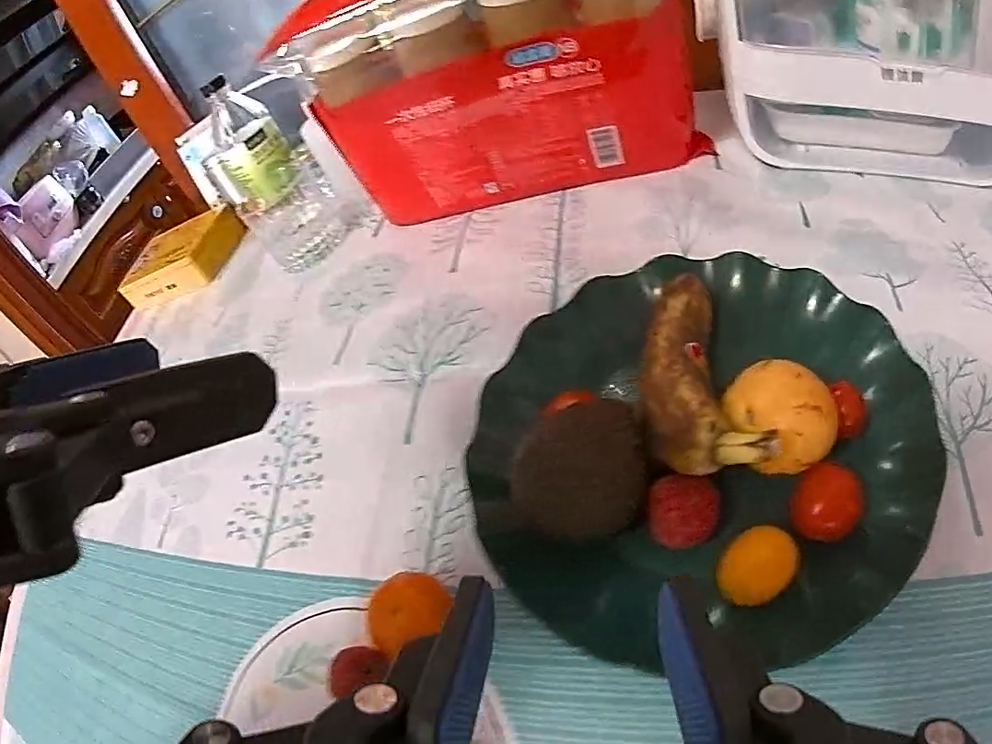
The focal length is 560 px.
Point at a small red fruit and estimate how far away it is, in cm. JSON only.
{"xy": [682, 503], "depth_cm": 23.9}
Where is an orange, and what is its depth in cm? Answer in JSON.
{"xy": [412, 602], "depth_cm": 24.7}
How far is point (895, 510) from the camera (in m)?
0.228
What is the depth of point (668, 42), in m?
0.327
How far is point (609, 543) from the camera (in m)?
0.268
